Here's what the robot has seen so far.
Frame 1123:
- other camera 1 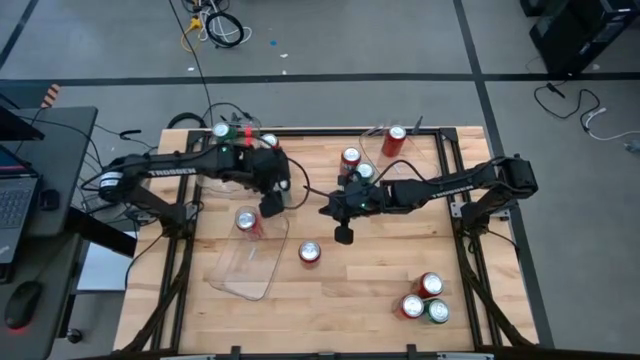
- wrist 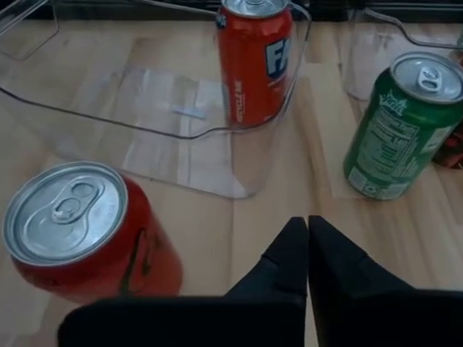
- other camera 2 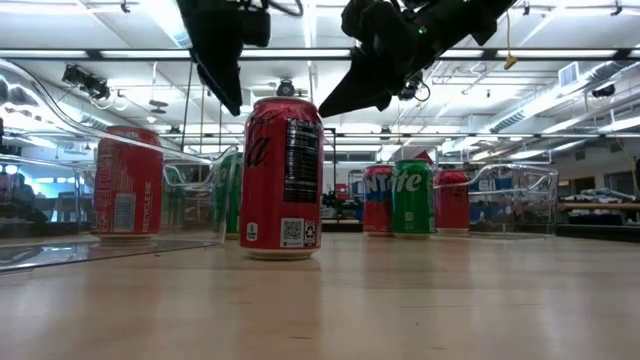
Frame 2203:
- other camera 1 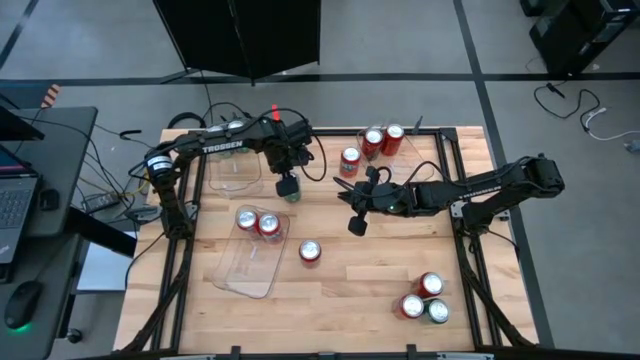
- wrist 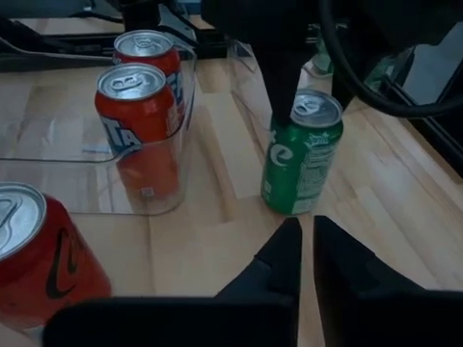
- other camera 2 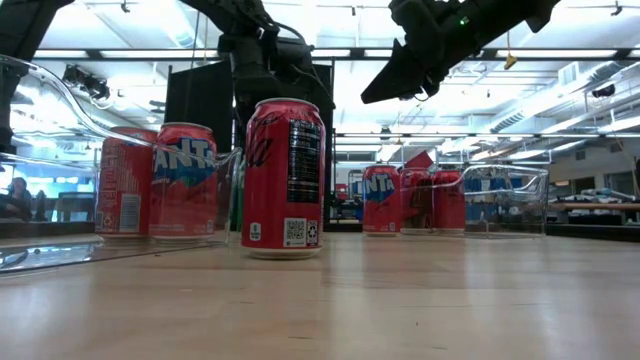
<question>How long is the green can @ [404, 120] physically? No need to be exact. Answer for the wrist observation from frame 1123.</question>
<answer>Around 129 mm long.</answer>
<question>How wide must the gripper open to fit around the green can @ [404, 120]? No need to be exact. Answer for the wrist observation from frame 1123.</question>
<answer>64 mm wide.</answer>
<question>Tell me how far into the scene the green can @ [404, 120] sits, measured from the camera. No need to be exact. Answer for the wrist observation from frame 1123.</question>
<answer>216 mm.</answer>
